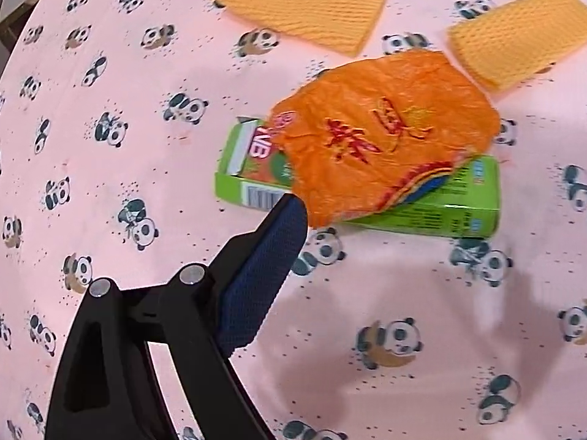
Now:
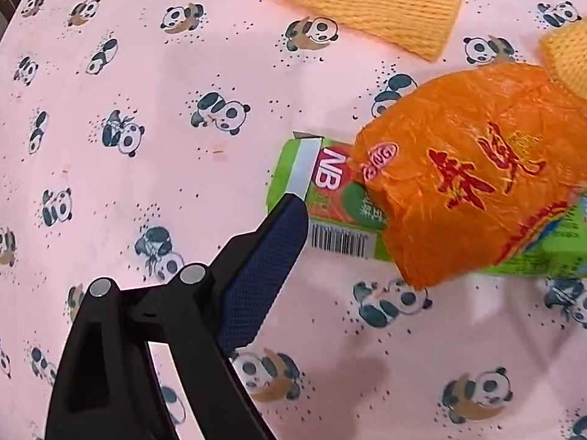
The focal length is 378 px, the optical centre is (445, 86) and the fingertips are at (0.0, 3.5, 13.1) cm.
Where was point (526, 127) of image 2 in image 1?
[421, 103]
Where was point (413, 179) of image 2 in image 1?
[305, 137]
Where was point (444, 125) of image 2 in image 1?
[342, 101]
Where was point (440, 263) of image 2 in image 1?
[328, 205]
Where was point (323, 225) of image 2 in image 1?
[254, 186]
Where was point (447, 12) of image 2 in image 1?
[368, 15]
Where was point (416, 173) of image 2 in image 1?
[307, 132]
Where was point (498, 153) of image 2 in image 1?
[387, 121]
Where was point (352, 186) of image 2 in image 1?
[277, 154]
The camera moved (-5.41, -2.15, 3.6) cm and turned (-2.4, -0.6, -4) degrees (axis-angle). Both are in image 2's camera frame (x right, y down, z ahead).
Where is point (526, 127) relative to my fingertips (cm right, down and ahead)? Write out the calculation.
In image 1: (421, 103)
Lens distortion: small
Without the rotation = (421, 103) rotated by (2.4, 0.6, 4) degrees = (424, 86)
Disparity in x = 424 - 526 = -102 px
Pixels from centre = 424 - 445 = -21 px
Depth = (focal length × move right - pixels from centre × move ahead) / disparity = (378 × (-5.41) - (-21) × 3.6) / (-102) = (-2044.98 - (-75.6)) / (-102) = -1969.38 / (-102) = 19.3 cm
Right of the camera = (x - centre x) × depth / focal length = (526 - 445) × 19.3 / 378 = 4.1 cm
Down from the camera = (y - centre y) × depth / focal length = (127 - 86) × 19.3 / 378 = 2.1 cm
From the fingertips = (right, down, depth) - fingertips = (4.1, 2.1, 19.3) - (0.0, 3.5, 13.1) = (4.1, -1.4, 6.2) cm
Between the fingers? no
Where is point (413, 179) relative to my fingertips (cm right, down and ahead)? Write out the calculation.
In image 1: (305, 137)
Lens distortion: too large to triangulate
Depth ≈ 13.6 cm
Right of the camera = (x - centre x) × depth / focal length = (413 - 445) × 13.6 / 378 = -1.2 cm
Down from the camera = (y - centre y) × depth / focal length = (179 - 86) × 13.6 / 378 = 3.3 cm
From the fingertips = (right, down, depth) - fingertips = (-1.2, 3.3, 13.6) - (0.0, 3.5, 13.1) = (-1.2, -0.2, 0.5) cm
Between the fingers? maybe
